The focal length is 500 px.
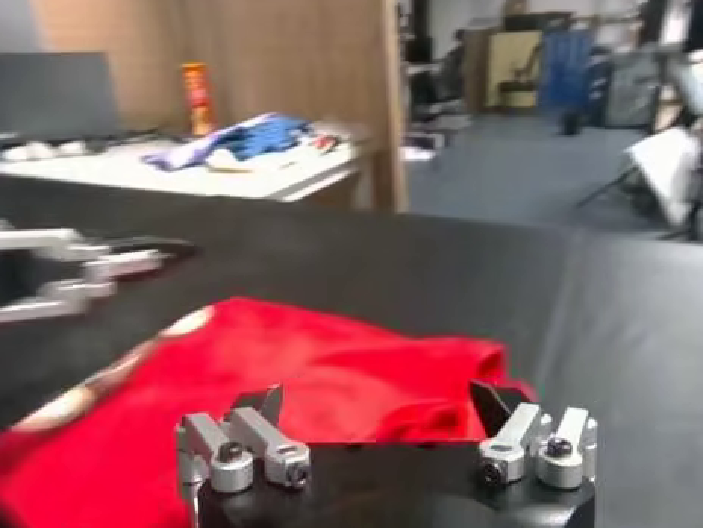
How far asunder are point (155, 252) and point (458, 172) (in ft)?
13.565

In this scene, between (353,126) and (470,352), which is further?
(353,126)

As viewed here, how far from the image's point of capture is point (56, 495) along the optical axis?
9.27 inches

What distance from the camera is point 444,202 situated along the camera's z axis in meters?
3.498

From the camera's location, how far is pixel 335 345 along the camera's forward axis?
330mm

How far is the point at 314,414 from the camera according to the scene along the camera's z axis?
27.4 cm

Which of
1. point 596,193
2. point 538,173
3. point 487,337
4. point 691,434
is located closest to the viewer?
point 691,434

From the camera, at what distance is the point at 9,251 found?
22.1 centimetres

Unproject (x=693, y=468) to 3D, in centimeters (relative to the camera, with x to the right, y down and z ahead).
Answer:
(18.7, 11.1, 26.6)

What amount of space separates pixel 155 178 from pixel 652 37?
2.652m

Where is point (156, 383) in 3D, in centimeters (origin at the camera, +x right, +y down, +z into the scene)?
(-12.1, 7.4, 30.7)

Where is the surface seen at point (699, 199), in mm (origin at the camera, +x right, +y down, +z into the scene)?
(1364, -252, 1937)

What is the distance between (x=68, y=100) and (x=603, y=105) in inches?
225.56

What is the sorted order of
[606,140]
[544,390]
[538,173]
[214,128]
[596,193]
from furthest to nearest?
[606,140], [538,173], [596,193], [214,128], [544,390]

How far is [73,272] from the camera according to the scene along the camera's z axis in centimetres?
23.2

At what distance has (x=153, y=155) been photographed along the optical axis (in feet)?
3.887

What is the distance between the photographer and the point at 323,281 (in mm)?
512

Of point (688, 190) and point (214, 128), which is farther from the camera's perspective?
point (688, 190)

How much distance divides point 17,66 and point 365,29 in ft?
3.226

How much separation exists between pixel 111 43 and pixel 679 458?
1.977 m

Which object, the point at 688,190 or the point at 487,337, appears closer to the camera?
the point at 487,337

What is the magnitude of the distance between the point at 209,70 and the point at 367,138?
2.205 feet

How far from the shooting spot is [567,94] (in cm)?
654.7
